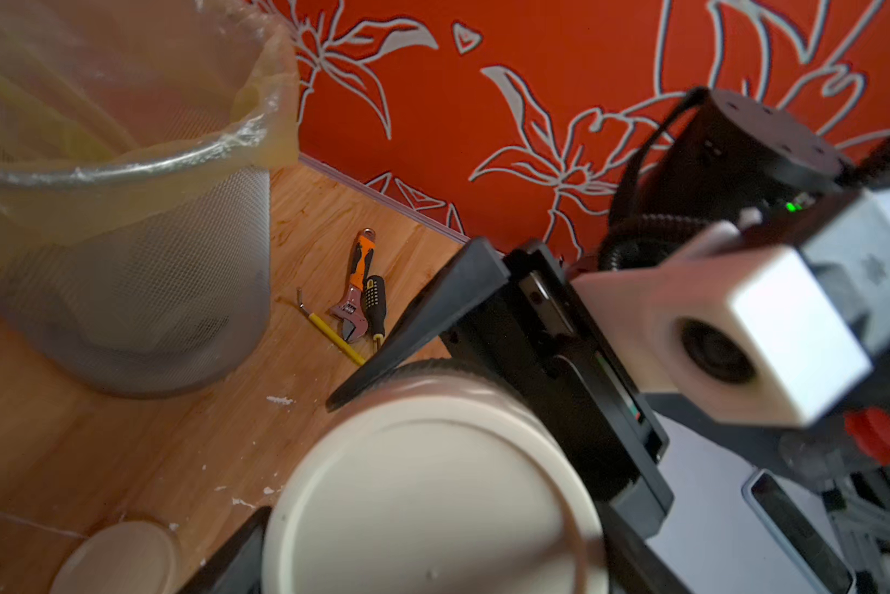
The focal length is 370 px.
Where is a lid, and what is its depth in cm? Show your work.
Pixel: (433, 536)
Opposite edges: (273, 512), (595, 511)
Size in the image = √((595 − 273)² + (512 − 511)²) = 322 px
True size ≈ 7.1 cm
Depth = focal length × true size ÷ size in the image = 370 × 7.1 ÷ 322 = 8.2 cm
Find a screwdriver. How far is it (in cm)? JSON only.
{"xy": [372, 300], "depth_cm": 51.3}
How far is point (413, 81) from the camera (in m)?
0.599
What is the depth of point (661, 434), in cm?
14.2
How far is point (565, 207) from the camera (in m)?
0.659
